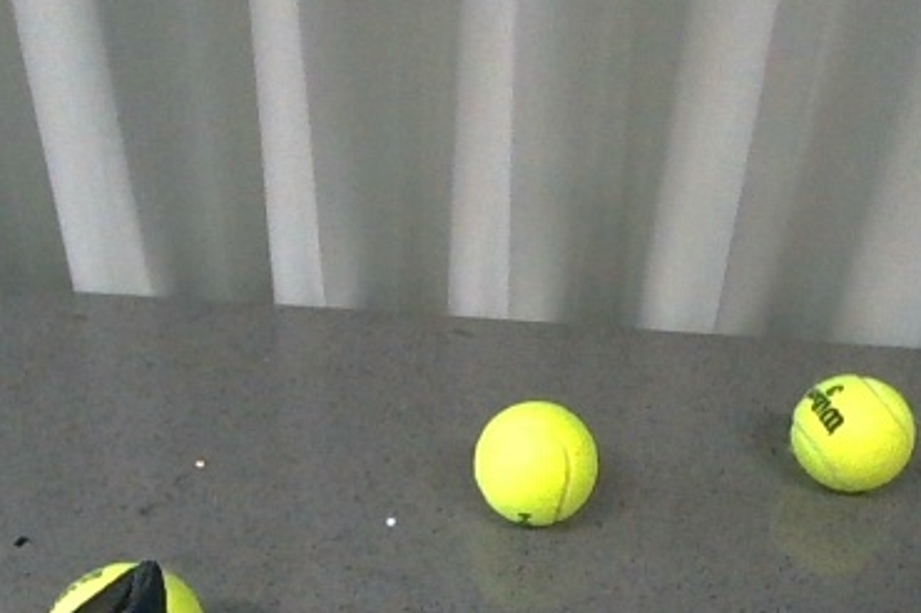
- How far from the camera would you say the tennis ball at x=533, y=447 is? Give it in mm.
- About 523 millimeters from the camera.
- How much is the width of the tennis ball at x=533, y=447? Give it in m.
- 0.066 meters, roughly.
